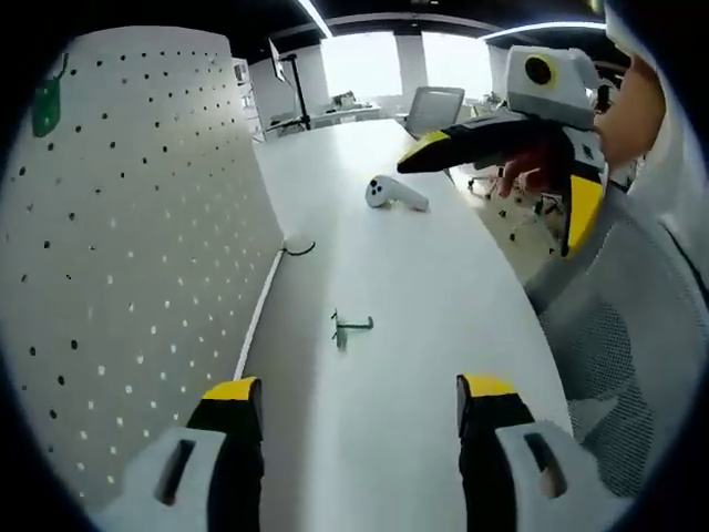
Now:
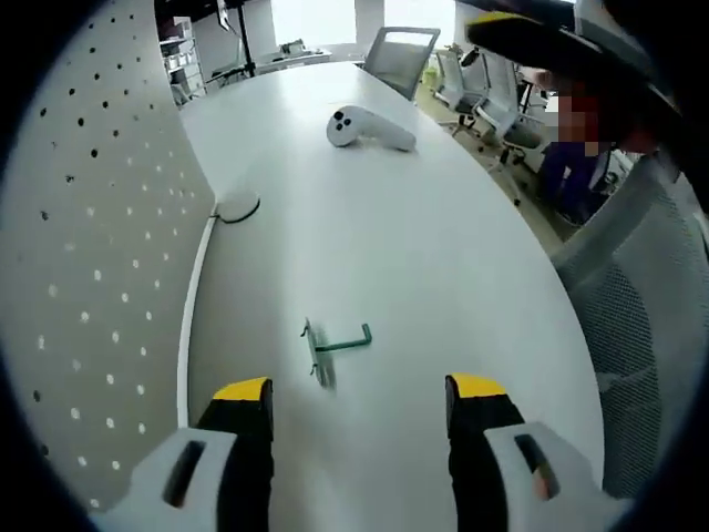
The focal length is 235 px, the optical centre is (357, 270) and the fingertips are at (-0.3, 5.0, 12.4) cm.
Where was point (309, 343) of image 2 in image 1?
[335, 322]
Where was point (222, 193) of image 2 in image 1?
[288, 232]
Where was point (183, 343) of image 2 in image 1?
[248, 336]
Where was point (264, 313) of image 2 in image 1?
[310, 313]
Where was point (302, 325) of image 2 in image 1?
[332, 314]
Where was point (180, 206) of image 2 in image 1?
[253, 232]
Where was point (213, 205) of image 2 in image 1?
[281, 241]
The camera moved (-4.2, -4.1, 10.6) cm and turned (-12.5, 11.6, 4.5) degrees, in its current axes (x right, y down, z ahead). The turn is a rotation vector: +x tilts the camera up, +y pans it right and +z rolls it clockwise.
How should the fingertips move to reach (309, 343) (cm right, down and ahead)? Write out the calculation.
Match in image 1: (335, 322)
Lens distortion: small
Corrected for the turn = (335, 322) rotated by (12.5, -11.6, -4.5) degrees = (289, 274)
Disparity in y = 274 - 343 = -69 px
Pixels from centre = 274 - 270 = 4 px
Depth = (focal length · move down - pixels from centre · move ahead) / disparity = (235 · (-4.1) - 4 · 10.6) / (-69) = (-963.5 - 42.4) / (-69) = -1005.9 / (-69) = 14.6 cm
Right of the camera ≈ -3.2 cm
Down from the camera ≈ 4.8 cm
From the fingertips = (right, down, depth) - fingertips = (-3.2, 4.8, 14.6) - (-0.3, 5.0, 12.4) = (-2.9, -0.2, 2.2) cm
Between the fingers? no
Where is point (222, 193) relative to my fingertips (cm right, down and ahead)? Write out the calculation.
Match in image 1: (288, 232)
Lens distortion: too large to triangulate
Depth ≈ 25.6 cm
Right of the camera ≈ -17.6 cm
Down from the camera ≈ -10.0 cm
From the fingertips = (right, down, depth) - fingertips = (-17.6, -10.0, 25.6) - (-0.3, 5.0, 12.4) = (-17.3, -15.0, 13.2) cm
Between the fingers? no
